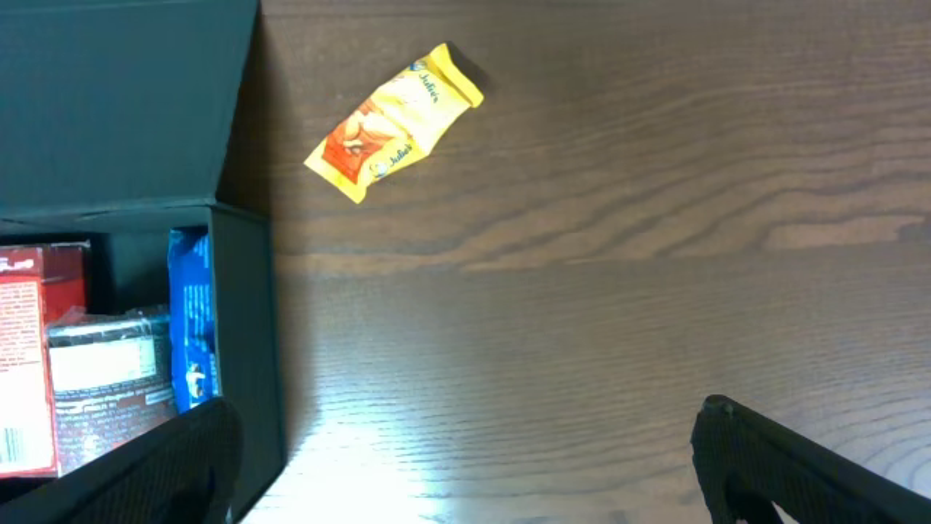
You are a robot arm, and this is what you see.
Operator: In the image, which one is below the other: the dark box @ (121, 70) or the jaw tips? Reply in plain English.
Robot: In the image, the jaw tips are below the dark box @ (121, 70).
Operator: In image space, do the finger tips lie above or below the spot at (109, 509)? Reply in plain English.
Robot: The finger tips appear above the spot at (109, 509) in the 2D image.
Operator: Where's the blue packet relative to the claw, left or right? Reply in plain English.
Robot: To center on the blue packet, the arm must translate left.
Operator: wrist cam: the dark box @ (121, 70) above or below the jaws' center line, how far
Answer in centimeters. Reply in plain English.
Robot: Relative to where the jaws point in the wrist view, the dark box is 6 cm up.
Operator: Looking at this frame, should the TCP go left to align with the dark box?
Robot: Yes.
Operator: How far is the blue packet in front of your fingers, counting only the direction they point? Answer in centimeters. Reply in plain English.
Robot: To be level with the blue packet, the gripper must still advance 16 cm.
